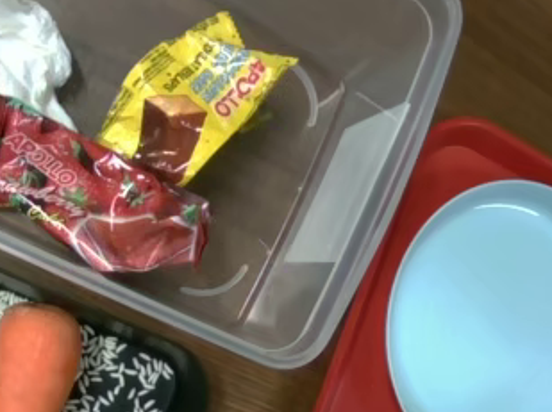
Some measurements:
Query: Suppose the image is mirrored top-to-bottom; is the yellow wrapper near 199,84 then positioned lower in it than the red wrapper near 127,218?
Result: Yes.
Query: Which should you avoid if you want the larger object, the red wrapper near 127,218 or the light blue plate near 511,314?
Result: The red wrapper.
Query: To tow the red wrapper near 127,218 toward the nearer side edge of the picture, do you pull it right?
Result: No.
